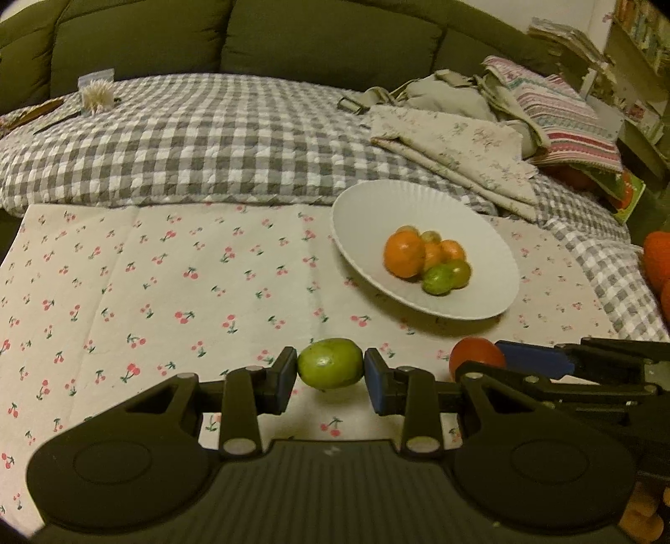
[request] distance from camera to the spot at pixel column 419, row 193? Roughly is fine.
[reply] Approx. 37 centimeters.
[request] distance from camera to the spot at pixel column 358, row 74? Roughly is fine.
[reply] Approx. 67 centimeters.
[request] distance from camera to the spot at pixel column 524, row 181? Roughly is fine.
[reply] Approx. 44 centimeters.
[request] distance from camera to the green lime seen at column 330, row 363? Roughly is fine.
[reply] Approx. 14 centimeters.
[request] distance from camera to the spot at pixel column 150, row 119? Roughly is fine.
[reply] Approx. 33 centimeters.
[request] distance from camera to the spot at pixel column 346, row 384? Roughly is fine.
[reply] Approx. 14 centimeters.
